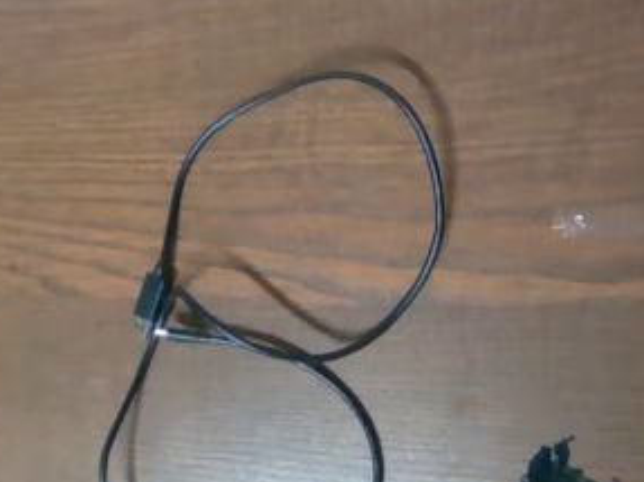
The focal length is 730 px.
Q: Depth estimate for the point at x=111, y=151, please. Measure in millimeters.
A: 456 millimetres from the camera.
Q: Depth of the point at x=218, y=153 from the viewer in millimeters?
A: It's about 439 millimetres away.
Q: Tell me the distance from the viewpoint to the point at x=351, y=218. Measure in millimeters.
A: Around 416 millimetres.
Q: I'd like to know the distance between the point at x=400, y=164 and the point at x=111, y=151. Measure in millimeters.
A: My estimate is 182 millimetres.
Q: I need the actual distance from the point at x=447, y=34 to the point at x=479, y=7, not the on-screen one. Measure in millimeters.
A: 20 millimetres
